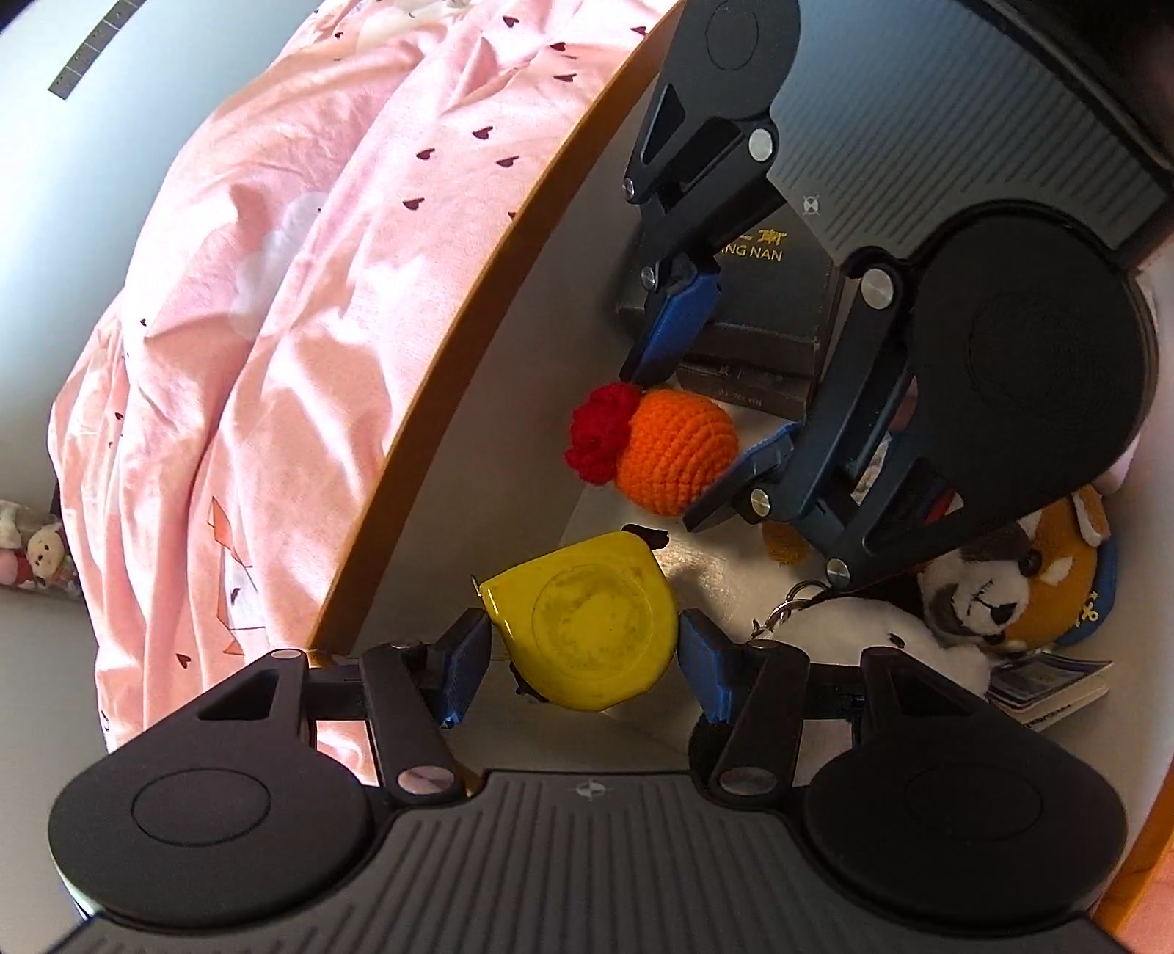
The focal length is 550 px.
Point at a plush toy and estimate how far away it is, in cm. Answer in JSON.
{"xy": [662, 445], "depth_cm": 16.2}
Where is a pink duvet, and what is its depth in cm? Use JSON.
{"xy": [315, 240], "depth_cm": 35.9}
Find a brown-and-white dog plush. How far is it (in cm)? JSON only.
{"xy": [1012, 591], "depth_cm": 12.1}
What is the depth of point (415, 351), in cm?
25.1
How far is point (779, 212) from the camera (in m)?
0.17
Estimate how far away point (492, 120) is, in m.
0.27
